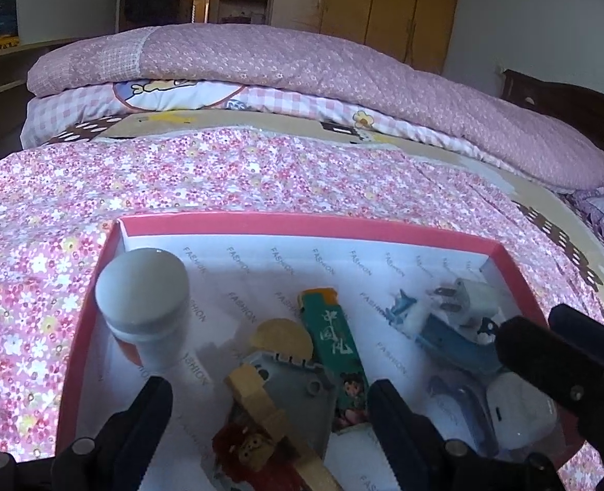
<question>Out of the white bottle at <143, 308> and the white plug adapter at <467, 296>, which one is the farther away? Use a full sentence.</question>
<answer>Depth comparison of the white bottle at <143, 308> and the white plug adapter at <467, 296>: the farther is the white plug adapter.</answer>
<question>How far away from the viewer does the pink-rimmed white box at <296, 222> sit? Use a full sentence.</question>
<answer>The camera's distance to the pink-rimmed white box at <296, 222> comes out to 190 millimeters.</answer>
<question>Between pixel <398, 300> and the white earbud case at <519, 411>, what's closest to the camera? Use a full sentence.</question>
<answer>Between pixel <398, 300> and the white earbud case at <519, 411>, the one that comes first in depth is the white earbud case at <519, 411>.</answer>
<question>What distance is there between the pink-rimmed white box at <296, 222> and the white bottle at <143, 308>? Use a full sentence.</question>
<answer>A string stretched from the pink-rimmed white box at <296, 222> to the white bottle at <143, 308> would measure 106 millimeters.</answer>
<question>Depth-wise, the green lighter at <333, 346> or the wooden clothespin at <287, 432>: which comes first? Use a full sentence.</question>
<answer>Looking at the green lighter at <333, 346> and the wooden clothespin at <287, 432>, what sits nearer the lens is the wooden clothespin.</answer>
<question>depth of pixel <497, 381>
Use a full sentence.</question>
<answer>Measured from the camera, pixel <497, 381> is 133 millimeters away.</answer>
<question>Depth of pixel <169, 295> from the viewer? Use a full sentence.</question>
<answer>The camera is separated from pixel <169, 295> by 115 millimeters.</answer>
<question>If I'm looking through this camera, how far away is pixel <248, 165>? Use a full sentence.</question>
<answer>The camera sees pixel <248, 165> at a depth of 322 millimeters.</answer>
